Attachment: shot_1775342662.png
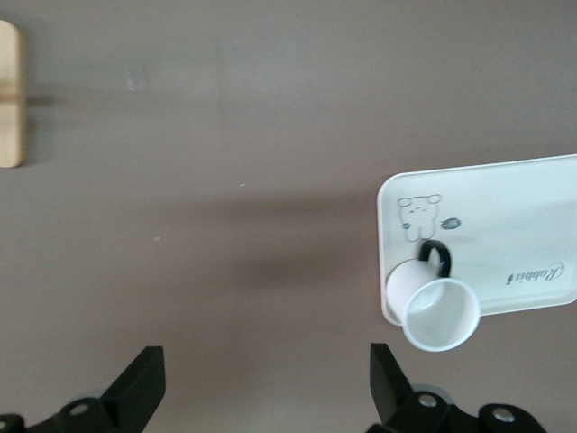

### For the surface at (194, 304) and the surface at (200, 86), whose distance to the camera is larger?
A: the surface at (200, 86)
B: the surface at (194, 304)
B

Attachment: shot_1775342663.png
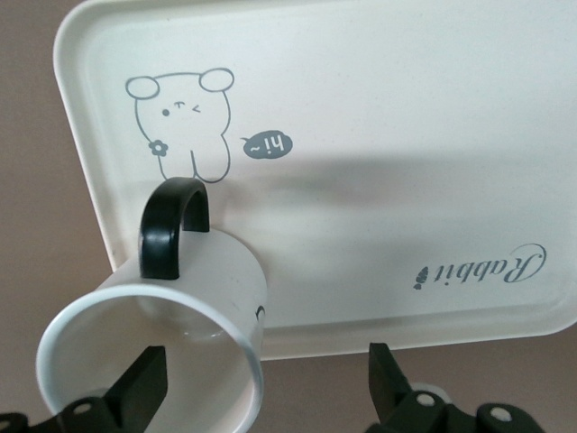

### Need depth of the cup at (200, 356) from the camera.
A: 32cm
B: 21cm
B

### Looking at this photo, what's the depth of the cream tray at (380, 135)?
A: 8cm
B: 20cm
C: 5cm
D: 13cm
B

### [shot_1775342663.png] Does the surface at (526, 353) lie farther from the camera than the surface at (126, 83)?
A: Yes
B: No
A

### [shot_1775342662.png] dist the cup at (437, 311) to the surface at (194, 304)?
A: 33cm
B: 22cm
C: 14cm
A

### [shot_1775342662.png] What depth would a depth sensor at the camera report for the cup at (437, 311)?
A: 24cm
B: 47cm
B

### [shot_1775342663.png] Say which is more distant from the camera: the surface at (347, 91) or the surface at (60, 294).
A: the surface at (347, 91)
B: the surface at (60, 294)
B

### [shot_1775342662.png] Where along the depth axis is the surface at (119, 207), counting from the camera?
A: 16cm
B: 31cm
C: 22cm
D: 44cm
D

